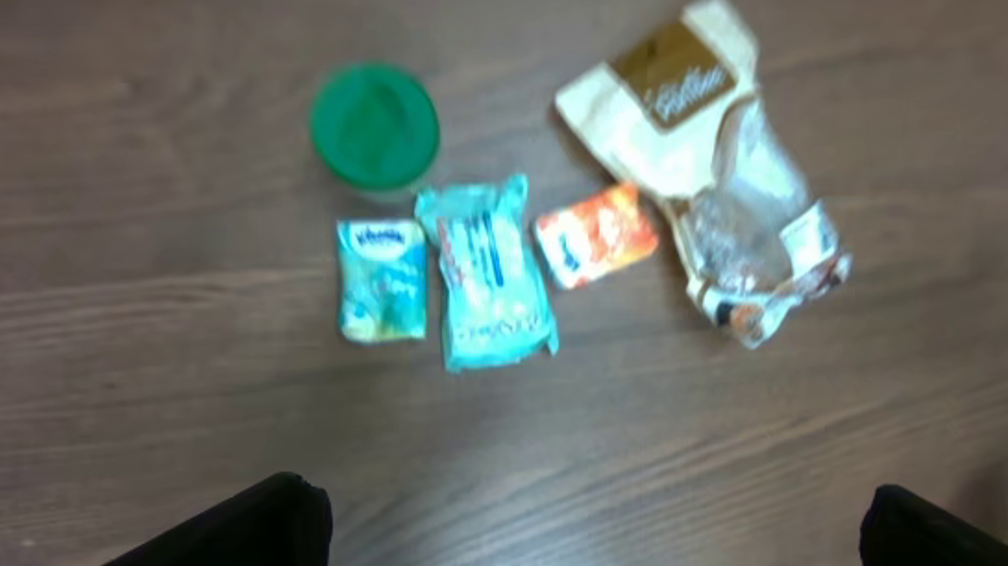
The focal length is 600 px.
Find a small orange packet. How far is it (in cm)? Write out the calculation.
Location: (594, 235)
Edge pixels: (546, 257), (644, 216)
Apparent span = √((644 − 546)² + (257 − 216)²) = 106 px
Actual span ≈ 7.1 cm
Depth = focal length × actual span ÷ apparent span = 600 × 7.1 ÷ 106 = 40.2 cm
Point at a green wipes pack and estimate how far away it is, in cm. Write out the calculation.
Location: (380, 243)
Edge pixels: (381, 221), (381, 341)
Apparent span = 341 − 221 = 120 px
Actual span ≈ 7.4 cm
Depth = focal length × actual span ÷ apparent span = 600 × 7.4 ÷ 120 = 37.0 cm
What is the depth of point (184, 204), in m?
0.37
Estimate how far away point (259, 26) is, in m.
0.38
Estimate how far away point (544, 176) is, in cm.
41.9
